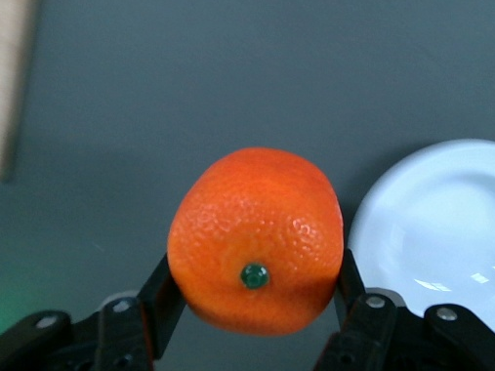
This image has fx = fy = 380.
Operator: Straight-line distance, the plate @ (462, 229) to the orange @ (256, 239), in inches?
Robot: 13.5 inches
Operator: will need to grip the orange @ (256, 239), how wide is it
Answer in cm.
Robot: 6.0 centimetres
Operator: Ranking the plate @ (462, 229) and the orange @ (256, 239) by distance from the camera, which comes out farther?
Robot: The plate
